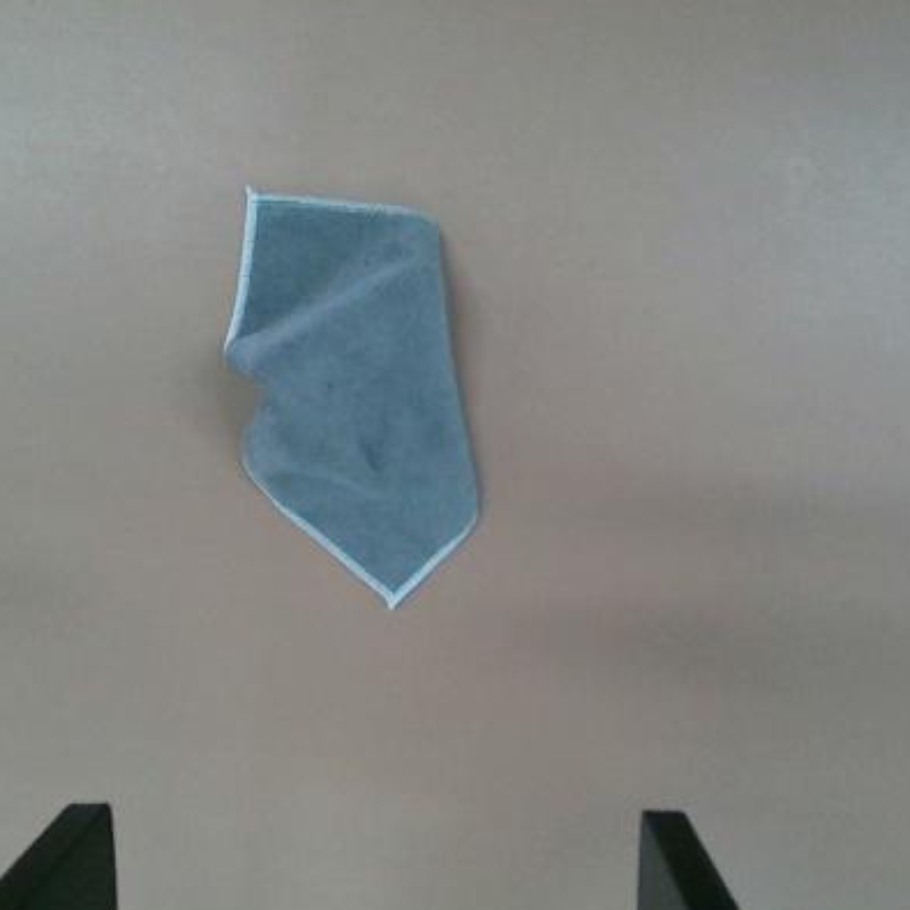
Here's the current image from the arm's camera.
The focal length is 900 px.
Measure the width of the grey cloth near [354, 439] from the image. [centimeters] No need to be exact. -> roughly 12 cm
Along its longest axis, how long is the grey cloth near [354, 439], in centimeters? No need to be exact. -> roughly 25 cm
